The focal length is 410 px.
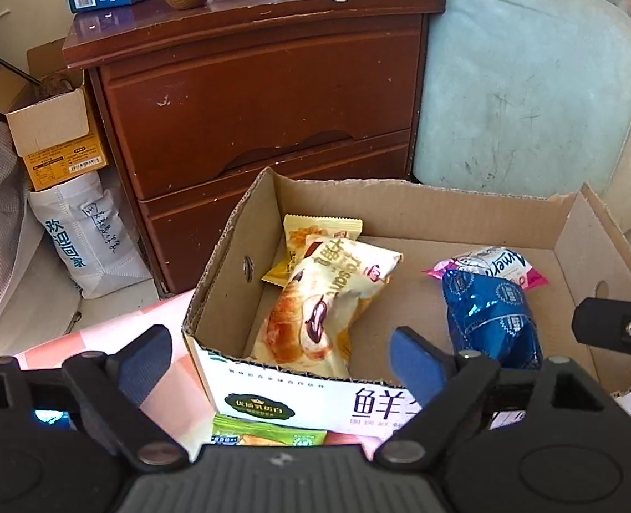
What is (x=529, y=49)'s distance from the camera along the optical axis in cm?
38.7

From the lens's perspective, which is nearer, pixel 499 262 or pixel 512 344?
pixel 512 344

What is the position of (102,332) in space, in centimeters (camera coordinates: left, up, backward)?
(16.8, -6.3, -29.5)

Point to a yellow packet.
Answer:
(319, 230)

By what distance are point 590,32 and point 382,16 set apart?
0.26 metres

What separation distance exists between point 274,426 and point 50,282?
1.931 ft

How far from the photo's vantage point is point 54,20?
1.868 ft

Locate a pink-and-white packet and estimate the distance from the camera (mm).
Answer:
(491, 263), 285 mm

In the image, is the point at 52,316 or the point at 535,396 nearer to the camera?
the point at 535,396

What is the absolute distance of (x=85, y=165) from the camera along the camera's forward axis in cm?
54.0

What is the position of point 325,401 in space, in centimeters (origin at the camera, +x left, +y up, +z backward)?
(-0.6, -7.7, -21.1)

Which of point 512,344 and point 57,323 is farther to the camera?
point 57,323

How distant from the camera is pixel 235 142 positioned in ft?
1.62

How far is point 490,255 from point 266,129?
0.33 m

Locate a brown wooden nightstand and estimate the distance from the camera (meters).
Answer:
(253, 95), 0.461 meters

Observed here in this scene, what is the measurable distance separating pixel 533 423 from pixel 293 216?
1.013 ft

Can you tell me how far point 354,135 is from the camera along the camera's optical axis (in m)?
0.57

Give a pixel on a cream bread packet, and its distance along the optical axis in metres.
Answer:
(319, 305), 0.244 metres

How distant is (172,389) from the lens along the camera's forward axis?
26.2 centimetres

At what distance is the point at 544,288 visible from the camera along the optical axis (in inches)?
12.41

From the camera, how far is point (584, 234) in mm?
294

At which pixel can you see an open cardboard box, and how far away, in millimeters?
[403, 208], 349 millimeters

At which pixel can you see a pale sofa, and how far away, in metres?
(524, 83), 0.415 metres
